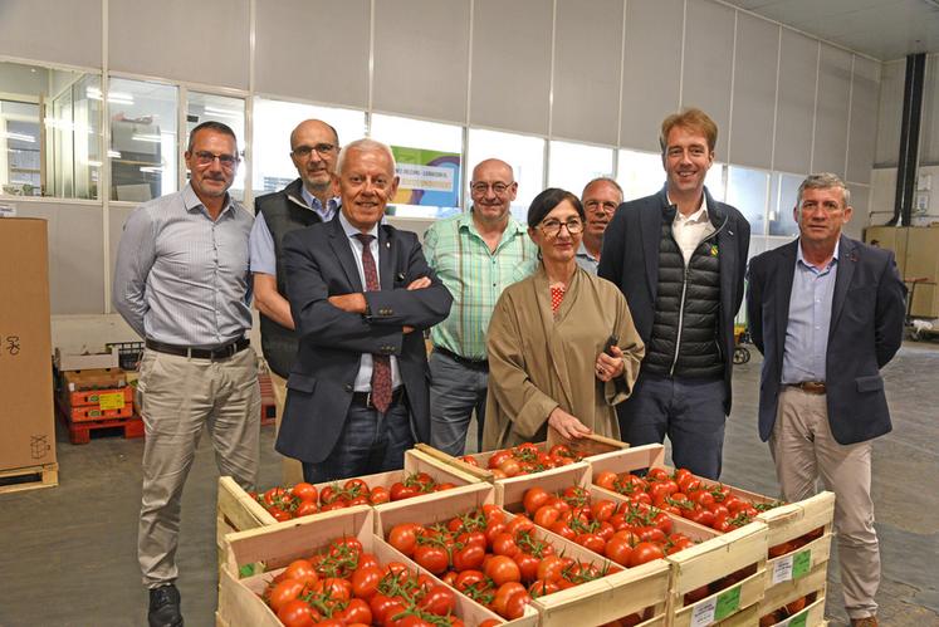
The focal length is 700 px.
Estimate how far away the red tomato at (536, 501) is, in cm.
180.1
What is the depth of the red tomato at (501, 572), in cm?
144.4
